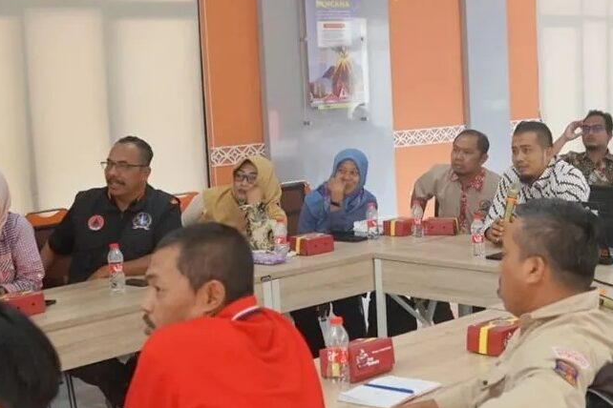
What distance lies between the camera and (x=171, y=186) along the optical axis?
7.38 m

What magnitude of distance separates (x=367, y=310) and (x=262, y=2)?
3.01 m

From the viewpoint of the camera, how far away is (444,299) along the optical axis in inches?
181

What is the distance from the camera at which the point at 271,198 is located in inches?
206

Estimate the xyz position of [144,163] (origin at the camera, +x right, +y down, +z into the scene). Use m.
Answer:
(-0.68, -0.17, 4.66)

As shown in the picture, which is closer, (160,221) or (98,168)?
(160,221)

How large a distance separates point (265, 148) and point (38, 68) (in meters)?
1.83

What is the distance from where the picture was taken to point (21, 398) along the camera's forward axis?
58.9 inches

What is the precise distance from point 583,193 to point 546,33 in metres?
5.76

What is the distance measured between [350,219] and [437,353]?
2621 mm

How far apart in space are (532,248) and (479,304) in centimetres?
241

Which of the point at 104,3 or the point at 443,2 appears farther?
the point at 443,2

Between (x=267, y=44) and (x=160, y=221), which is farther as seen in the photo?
(x=267, y=44)

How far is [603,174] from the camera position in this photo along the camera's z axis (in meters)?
6.32

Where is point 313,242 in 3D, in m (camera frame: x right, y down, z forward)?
(0.03, 0.18, 4.95)

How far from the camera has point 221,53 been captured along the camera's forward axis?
301 inches

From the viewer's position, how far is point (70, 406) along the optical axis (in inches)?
194

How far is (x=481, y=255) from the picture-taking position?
460 cm

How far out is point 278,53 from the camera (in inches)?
311

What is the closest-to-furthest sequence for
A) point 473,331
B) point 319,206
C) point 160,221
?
point 473,331 < point 160,221 < point 319,206

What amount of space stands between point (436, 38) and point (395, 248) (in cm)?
453

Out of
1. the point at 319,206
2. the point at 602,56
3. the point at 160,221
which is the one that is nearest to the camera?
the point at 160,221

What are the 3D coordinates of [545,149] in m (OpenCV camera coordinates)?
(1.09, -0.25, 4.95)
